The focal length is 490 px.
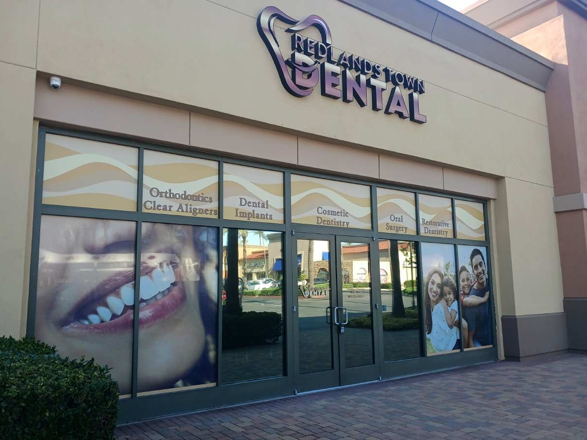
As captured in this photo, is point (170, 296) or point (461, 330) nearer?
point (170, 296)

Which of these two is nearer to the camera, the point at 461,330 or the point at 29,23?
the point at 29,23

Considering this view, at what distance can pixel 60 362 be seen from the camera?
4.48 m

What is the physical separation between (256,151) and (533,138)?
9161 mm

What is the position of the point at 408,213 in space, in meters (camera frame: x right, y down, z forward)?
(2.55, -0.15, 10.80)

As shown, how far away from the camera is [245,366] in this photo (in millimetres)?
7752

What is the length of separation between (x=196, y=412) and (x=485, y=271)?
26.8 ft

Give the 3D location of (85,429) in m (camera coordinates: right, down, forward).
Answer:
(-1.59, 1.60, 3.73)

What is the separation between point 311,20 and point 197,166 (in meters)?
3.61

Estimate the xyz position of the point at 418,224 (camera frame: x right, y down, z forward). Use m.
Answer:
(2.80, 0.09, 10.92)

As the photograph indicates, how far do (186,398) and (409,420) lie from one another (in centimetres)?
319

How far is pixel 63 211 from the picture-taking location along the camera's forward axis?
6.44m

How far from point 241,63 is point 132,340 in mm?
4629

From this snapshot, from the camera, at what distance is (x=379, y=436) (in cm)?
606

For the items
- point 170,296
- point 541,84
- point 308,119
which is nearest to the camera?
point 170,296

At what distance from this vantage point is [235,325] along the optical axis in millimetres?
7685

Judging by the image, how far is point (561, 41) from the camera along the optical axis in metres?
13.9

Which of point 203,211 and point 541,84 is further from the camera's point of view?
point 541,84

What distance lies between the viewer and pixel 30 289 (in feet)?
19.9

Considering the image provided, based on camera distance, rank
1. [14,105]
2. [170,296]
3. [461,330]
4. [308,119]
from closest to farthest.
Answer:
[14,105]
[170,296]
[308,119]
[461,330]

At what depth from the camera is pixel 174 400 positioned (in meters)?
6.95

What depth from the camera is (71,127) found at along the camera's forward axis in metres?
6.61

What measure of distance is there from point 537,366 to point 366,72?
756cm
